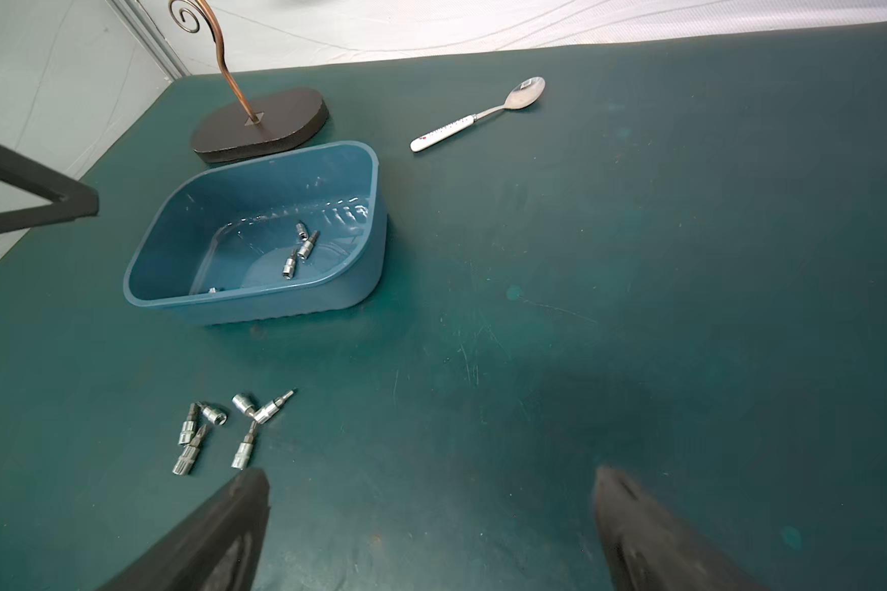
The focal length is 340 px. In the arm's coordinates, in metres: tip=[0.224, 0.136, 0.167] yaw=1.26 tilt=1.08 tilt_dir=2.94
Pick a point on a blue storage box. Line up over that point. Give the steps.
Blue storage box: pixel (220, 239)
Going straight down, the gripper lands at: (477, 527)
Error right in the picture ≈ -0.288 m
Error up in the picture ≈ 0.282 m
Picture right, in the arm's axes = (cos(yaw), sin(yaw)) = (cos(1.26), sin(1.26)) = (0.306, 0.952)
Picture up, in the arm's axes = (-sin(yaw), cos(yaw)) = (-0.952, 0.306)
Move = error right × picture right + error up × picture up = -0.288 × (0.306, 0.952) + 0.282 × (-0.952, 0.306) = (-0.357, -0.188) m
Target = tip + move = (0.224, 0.136) + (-0.357, -0.188) = (-0.133, -0.052) m
Length of the move = √((-0.357)² + (-0.188)²) = 0.403 m
Lined up before the move (within 0.02 m)? 0.403 ≥ 0.02, so no
